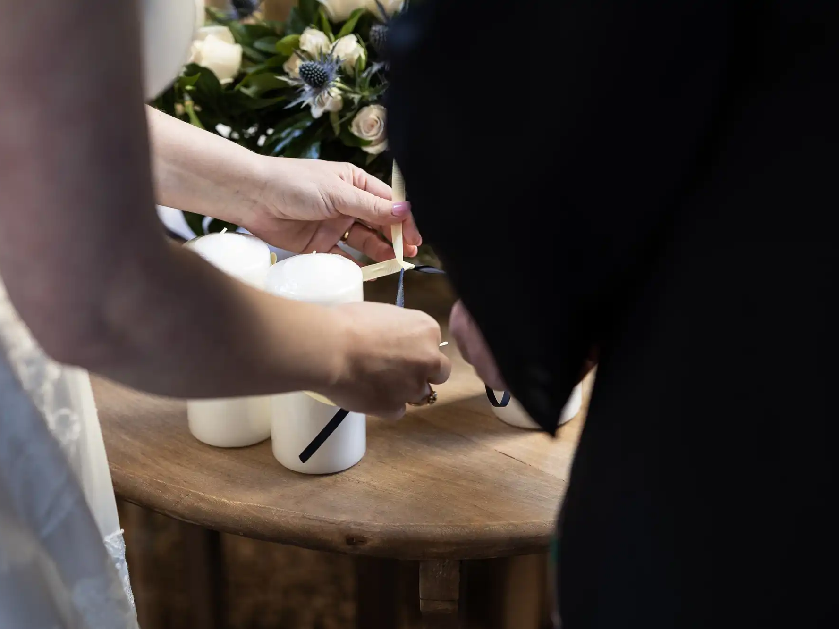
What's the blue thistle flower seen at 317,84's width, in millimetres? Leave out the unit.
53
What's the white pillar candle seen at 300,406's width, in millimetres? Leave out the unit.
63
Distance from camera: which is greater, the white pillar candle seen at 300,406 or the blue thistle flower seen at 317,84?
blue thistle flower
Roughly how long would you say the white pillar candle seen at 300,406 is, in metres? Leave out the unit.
0.152
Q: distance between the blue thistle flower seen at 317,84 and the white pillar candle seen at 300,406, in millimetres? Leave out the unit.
314
